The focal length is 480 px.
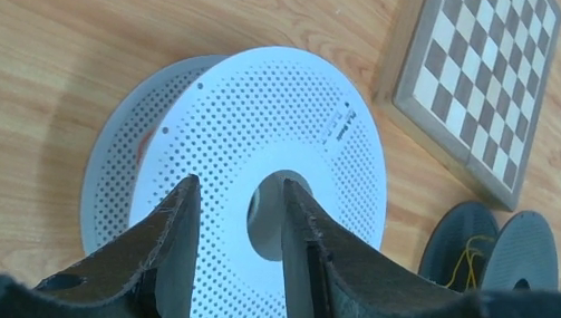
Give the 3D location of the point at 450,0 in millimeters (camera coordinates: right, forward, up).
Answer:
(165, 474, 155)

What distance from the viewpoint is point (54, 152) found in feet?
0.848

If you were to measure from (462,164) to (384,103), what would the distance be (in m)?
0.137

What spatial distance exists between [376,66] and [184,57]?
203 mm

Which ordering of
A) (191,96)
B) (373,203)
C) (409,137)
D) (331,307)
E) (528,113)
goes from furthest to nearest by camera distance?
(528,113) → (409,137) → (373,203) → (191,96) → (331,307)

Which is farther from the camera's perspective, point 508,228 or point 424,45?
point 508,228

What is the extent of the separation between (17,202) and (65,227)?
0.030m

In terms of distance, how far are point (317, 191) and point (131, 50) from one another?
144mm

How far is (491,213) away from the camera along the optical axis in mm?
602

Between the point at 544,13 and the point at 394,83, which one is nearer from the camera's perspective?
the point at 394,83

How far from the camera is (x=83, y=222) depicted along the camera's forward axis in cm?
26.2

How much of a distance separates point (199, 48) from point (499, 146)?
394 millimetres

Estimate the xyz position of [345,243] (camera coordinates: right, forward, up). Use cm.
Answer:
(1.3, 9.7, -1.7)

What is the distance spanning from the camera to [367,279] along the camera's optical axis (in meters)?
0.079

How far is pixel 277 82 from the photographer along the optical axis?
0.277 m

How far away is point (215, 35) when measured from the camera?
0.324 m

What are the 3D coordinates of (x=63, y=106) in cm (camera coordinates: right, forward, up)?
(-12.2, 26.0, 2.9)

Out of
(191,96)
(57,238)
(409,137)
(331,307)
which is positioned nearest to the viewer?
(331,307)

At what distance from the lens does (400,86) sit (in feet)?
1.411

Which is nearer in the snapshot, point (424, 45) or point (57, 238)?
point (57, 238)

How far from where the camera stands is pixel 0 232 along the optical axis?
0.801 feet

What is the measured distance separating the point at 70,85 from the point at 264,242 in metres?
0.142

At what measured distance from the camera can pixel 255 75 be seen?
266 mm
